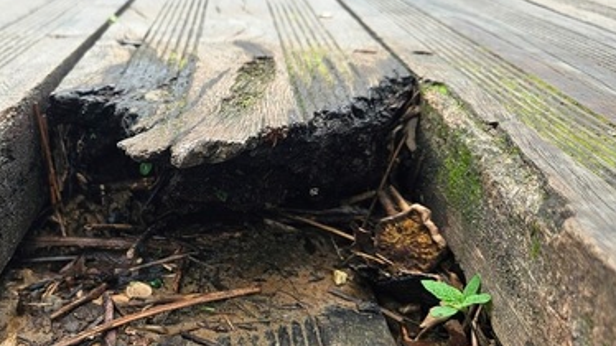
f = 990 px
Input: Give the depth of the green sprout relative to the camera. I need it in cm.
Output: I'd say 28.2 cm.
